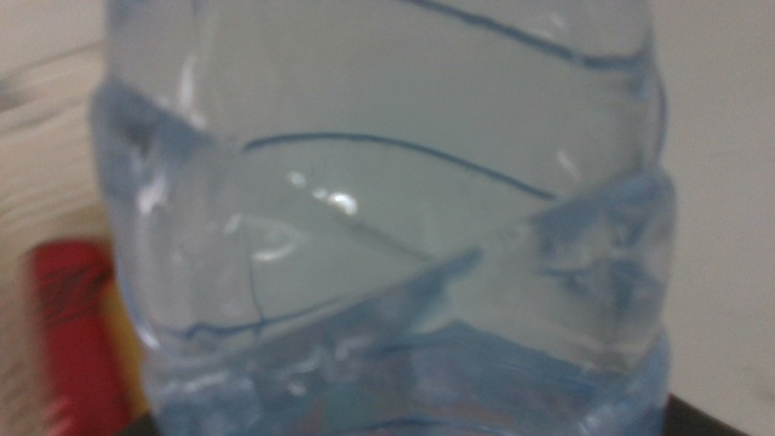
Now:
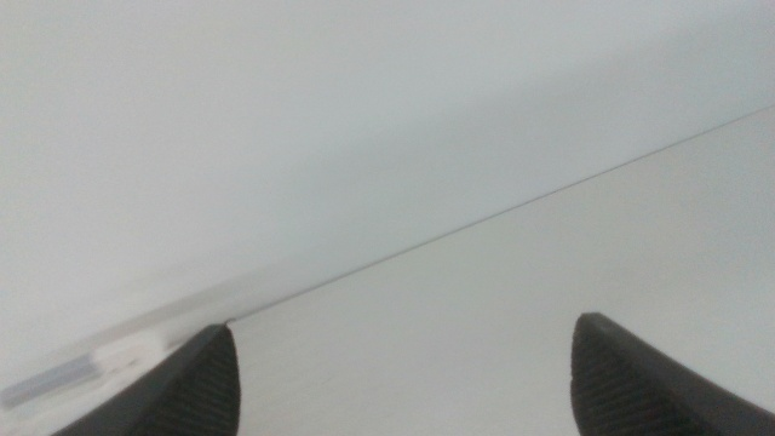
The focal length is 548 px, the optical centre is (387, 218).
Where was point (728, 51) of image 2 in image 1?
out of view
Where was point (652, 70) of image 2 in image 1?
out of view
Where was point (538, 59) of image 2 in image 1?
out of view
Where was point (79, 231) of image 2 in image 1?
out of view
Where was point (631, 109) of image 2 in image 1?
out of view
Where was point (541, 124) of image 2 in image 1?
out of view
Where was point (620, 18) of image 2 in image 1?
out of view
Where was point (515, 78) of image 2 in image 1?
out of view
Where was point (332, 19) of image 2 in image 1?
out of view
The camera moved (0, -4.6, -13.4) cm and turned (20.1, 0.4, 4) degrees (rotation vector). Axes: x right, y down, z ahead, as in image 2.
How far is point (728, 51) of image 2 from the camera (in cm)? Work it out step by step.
Match in image 1: out of view, so can't triangulate
Depth by eye ≈ 62.4 cm
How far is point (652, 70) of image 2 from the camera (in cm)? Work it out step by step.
Match in image 1: out of view, so can't triangulate
Depth by eye ≈ 60.1 cm
